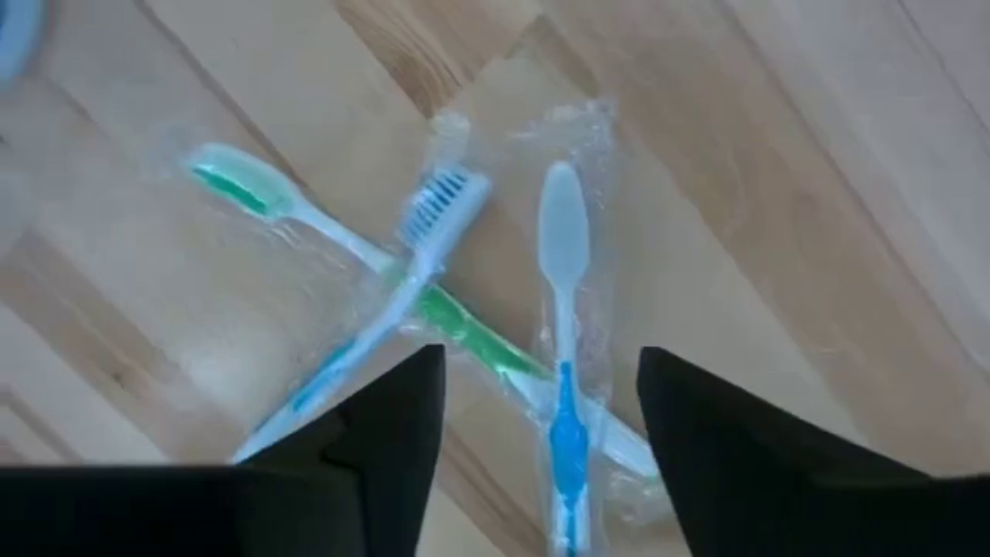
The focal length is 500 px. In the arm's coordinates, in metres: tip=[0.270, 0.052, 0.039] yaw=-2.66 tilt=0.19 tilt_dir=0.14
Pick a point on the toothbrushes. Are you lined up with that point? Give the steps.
Toothbrushes: pixel (463, 324)
Spot straight below the gripper: (557, 293)
Error right in the picture ≈ -0.030 m
Error up in the picture ≈ -0.012 m
Picture right, in the arm's axes = (cos(yaw), sin(yaw)) = (cos(-2.66), sin(-2.66)) = (-0.886, -0.463)
Picture up, in the arm's axes = (-sin(yaw), cos(yaw)) = (0.463, -0.886)
Move = error right * picture right + error up * picture up = -0.030 * (-0.886, -0.463) + (-0.012) * (0.463, -0.886) = (0.021, 0.025) m
Goal = tip + move = (0.270, 0.052) + (0.021, 0.025) = (0.291, 0.077) m
Distance to move = sqrt(0.021^2 + 0.025^2) = 0.033 m
Lined up (within 0.02 m)? 0.033 >= 0.02, so no
